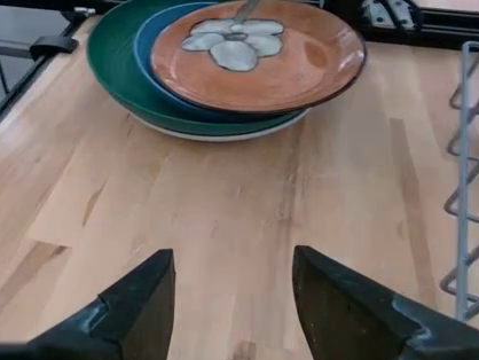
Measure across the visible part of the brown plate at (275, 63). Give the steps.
Physical size ≈ 20.0 cm
Opposite edges: (151, 56), (364, 56)
Size in the image = 364 - 151 = 213 px
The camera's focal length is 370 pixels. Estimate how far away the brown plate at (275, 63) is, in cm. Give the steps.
Distance = focal length * physical size / size in the image = 370 * 20.0 / 213 = 34.7 cm
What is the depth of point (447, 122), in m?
0.39
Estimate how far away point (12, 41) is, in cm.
185.3
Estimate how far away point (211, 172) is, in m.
0.34
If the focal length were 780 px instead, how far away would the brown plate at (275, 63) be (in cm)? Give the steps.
Distance = focal length * physical size / size in the image = 780 * 20.0 / 213 = 73.2 cm
